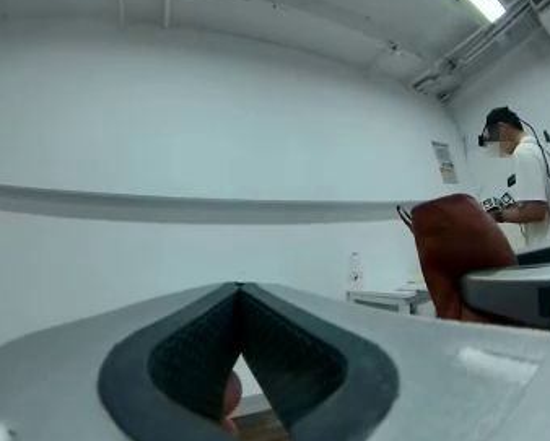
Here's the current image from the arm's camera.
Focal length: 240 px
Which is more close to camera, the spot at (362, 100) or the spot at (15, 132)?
the spot at (15, 132)
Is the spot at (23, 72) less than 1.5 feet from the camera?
no
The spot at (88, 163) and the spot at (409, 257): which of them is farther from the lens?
the spot at (409, 257)
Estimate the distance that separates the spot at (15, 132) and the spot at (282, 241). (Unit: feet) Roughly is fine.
7 feet
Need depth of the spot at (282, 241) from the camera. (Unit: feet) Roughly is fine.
6 feet
